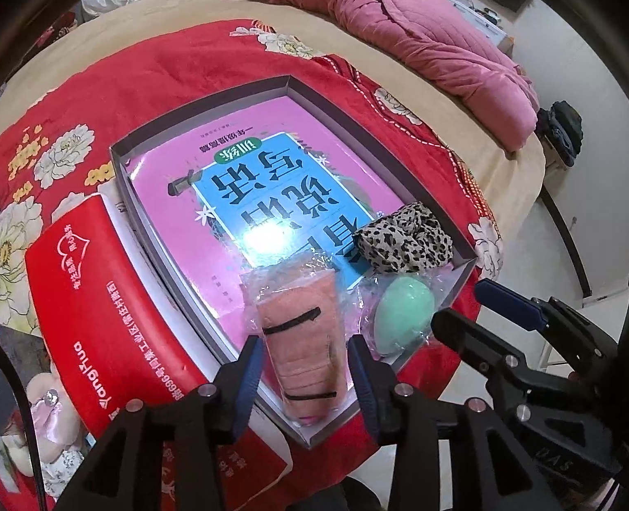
**Which of these is closer to the viewer: pixel [330, 70] or pixel [301, 349]? Reply in plain English.**
Measured from the camera, the closer of pixel [330, 70] and pixel [301, 349] is pixel [301, 349].

**is there a shallow box here**
Yep.

**What is the Euclidean distance between pixel [105, 387] and pixel [330, 280]? Answer in metres. Reply in plain English.**
Going straight from pixel [105, 387] to pixel [330, 280] covers 0.125 meters.

